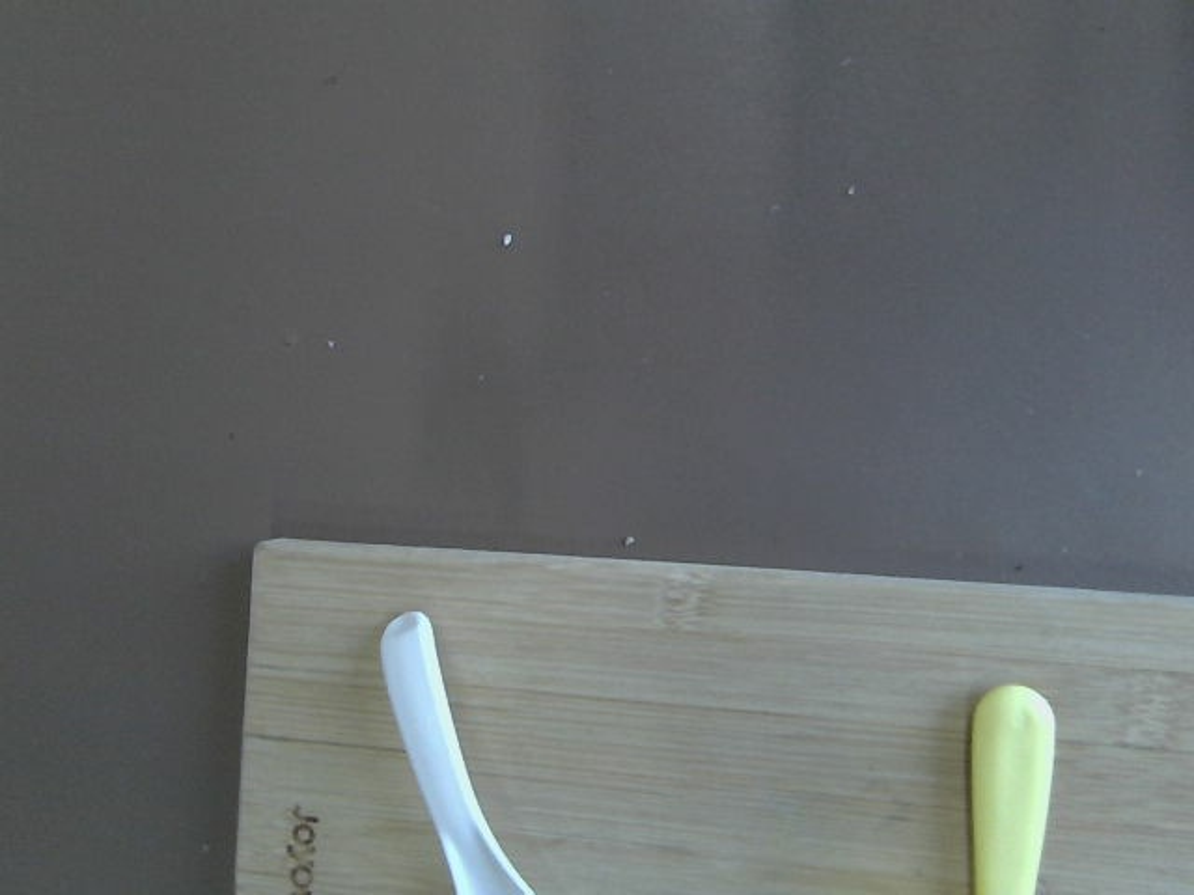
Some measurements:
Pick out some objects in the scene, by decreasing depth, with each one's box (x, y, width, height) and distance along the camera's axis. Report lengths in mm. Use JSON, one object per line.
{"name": "wooden cutting board", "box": [237, 541, 957, 354], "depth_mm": 264}
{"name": "white spoon", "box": [381, 612, 153, 283], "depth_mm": 262}
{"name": "yellow utensil handle", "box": [972, 686, 84, 209], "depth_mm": 241}

